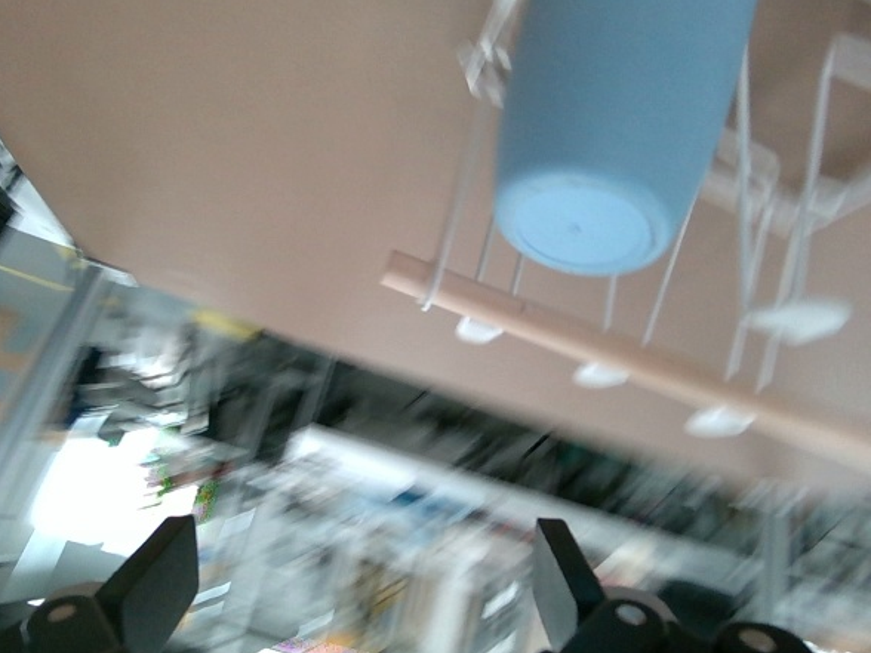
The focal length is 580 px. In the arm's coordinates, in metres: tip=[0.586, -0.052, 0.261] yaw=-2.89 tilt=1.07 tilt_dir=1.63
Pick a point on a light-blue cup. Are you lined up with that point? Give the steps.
Light-blue cup: at (619, 120)
Spot straight below the gripper: (455, 277)
Error right in the picture ~ 0.036 m
Error up in the picture ~ 0.058 m
Picture right, in the arm's axes = (cos(yaw), sin(yaw)) = (cos(-2.89), sin(-2.89)) = (-0.969, -0.249)
Picture up, in the arm's axes = (-sin(yaw), cos(yaw)) = (0.249, -0.969)
Move = error right * picture right + error up * picture up = 0.036 * (-0.969, -0.249) + 0.058 * (0.249, -0.969) = (-0.020, -0.065) m
New position = tip + move = (0.586, -0.052) + (-0.020, -0.065) = (0.566, -0.117) m
Distance to move = sqrt((-0.020)**2 + (-0.065)**2) = 0.068 m
Lined up (within 0.02 m)? 0.068 >= 0.02, so no
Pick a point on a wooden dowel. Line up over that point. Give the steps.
Wooden dowel: at (619, 354)
Spot straight below the gripper: (455, 277)
Error right in the picture ~ 0.066 m
Error up in the picture ~ -0.024 m
Picture right, in the arm's axes = (cos(yaw), sin(yaw)) = (cos(-2.89), sin(-2.89)) = (-0.969, -0.249)
Picture up, in the arm's axes = (-sin(yaw), cos(yaw)) = (0.249, -0.969)
Move = error right * picture right + error up * picture up = 0.066 * (-0.969, -0.249) + (-0.024) * (0.249, -0.969) = (-0.070, 0.007) m
New position = tip + move = (0.586, -0.052) + (-0.070, 0.007) = (0.516, -0.045) m
Distance to move = sqrt((-0.070)**2 + 0.007**2) = 0.070 m
Lined up before the move (within 0.02 m)? 0.070 >= 0.02, so no
